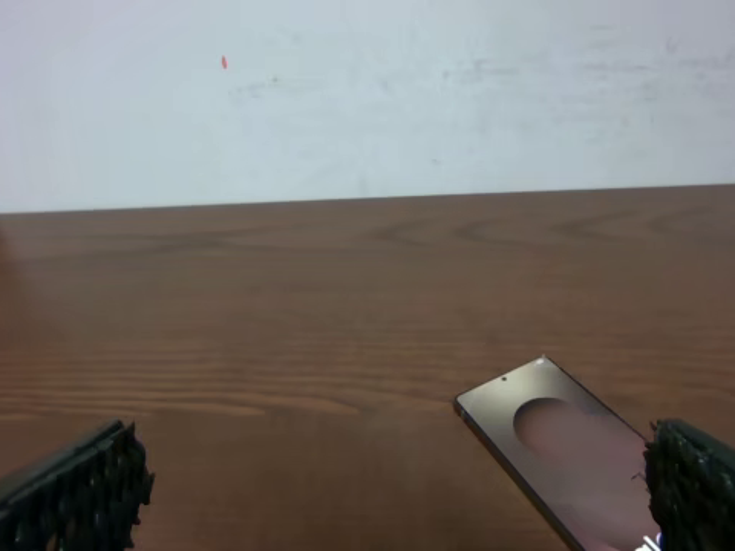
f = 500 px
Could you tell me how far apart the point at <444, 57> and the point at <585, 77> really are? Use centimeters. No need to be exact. approximately 16 cm
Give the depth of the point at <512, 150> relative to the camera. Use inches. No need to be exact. approximately 22 in
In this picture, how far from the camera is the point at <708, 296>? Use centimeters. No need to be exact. approximately 39 cm
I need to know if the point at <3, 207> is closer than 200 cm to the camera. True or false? true
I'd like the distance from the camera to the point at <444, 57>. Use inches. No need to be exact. approximately 21 in
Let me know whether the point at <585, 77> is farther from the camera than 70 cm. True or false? false
